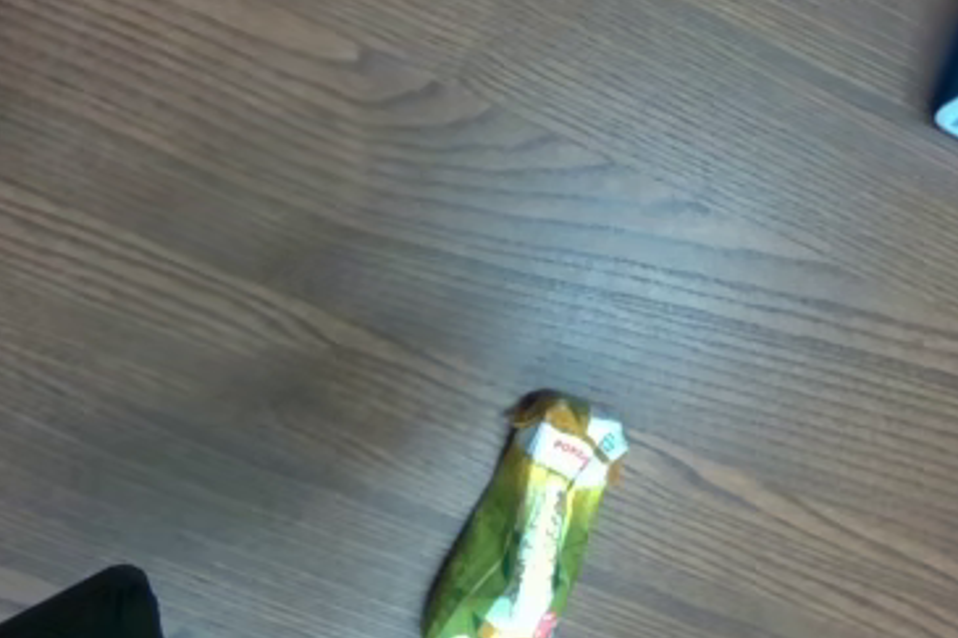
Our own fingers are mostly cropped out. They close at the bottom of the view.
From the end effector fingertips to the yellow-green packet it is 29.5 centimeters.
